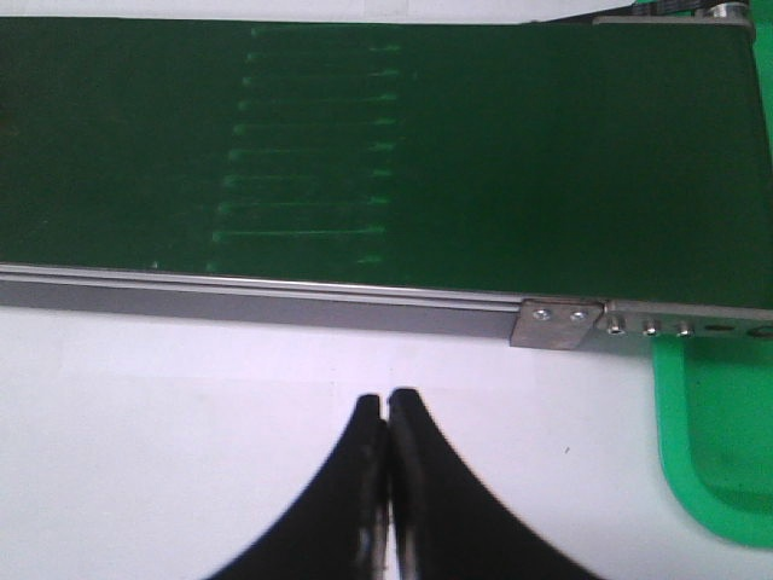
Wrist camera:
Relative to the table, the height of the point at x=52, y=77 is 7.1 cm.
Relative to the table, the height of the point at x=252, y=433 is 0.0 cm.
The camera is 31.8 cm above the table.
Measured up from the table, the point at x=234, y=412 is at 0.0 cm.
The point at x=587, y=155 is 7.1 cm above the table.
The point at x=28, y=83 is 7.0 cm above the table.
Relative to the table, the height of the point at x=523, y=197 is 7.1 cm.
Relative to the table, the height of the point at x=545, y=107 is 7.1 cm.
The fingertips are 19.8 cm off the table.
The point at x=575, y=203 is 7.1 cm above the table.
